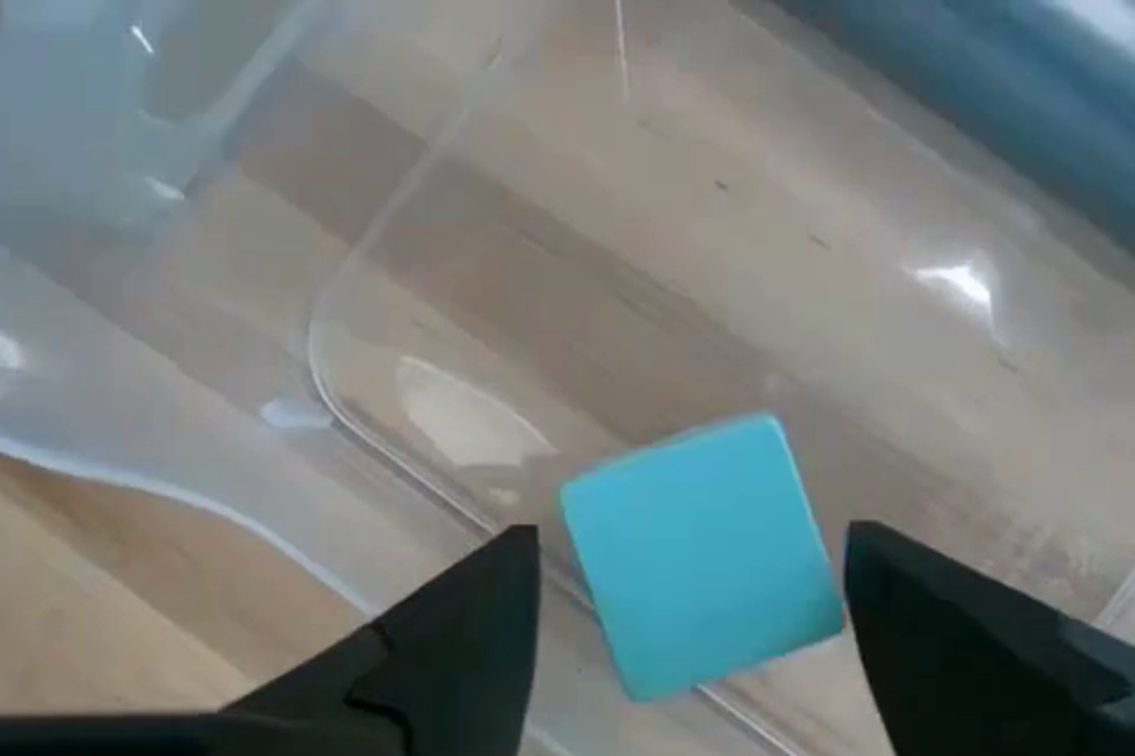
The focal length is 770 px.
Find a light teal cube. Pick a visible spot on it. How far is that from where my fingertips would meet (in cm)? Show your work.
Where the fingertips would meet: at (704, 555), depth ≈ 10.9 cm
Light teal cube: at (701, 551), depth ≈ 9.9 cm
Ahead = object depth - fingertip depth = 9.9 - 10.9 = -1.0 cm
Right of the fingertips ≈ -0.1 cm
Down from the fingertips ≈ -0.2 cm
Distance = sqrt(ahead^2 + right^2 + down^2) = sqrt((-1.0)^2 + (-0.1)^2 + (-0.2)^2) = 1.0 cm
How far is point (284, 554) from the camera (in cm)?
16.7
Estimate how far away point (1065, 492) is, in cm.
16.6
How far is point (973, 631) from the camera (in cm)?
7.2
